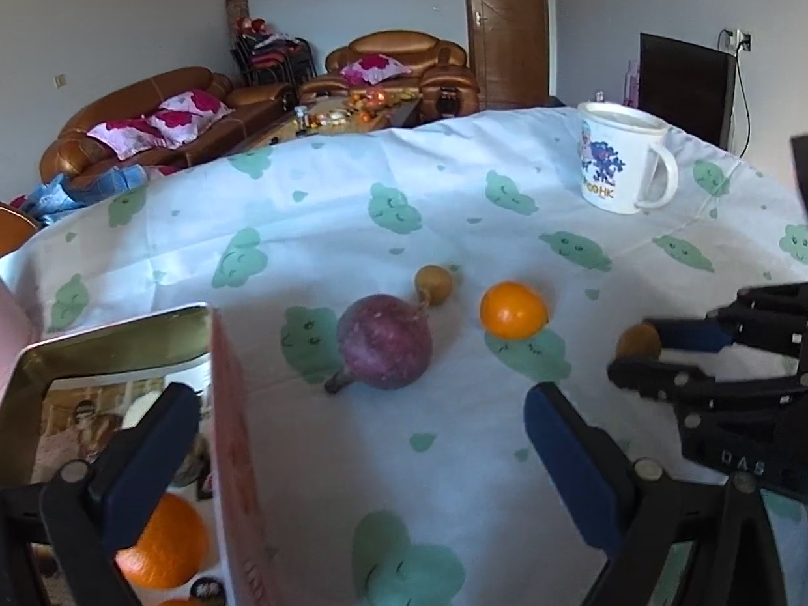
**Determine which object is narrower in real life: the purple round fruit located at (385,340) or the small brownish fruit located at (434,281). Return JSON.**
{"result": "small brownish fruit"}

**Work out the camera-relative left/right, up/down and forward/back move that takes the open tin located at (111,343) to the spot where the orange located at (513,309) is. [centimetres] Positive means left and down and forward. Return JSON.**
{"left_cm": -24.2, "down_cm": -2.3, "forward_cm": 0.2}

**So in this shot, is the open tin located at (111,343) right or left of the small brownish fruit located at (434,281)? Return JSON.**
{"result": "left"}

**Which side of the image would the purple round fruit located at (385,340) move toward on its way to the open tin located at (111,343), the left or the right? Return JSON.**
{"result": "left"}

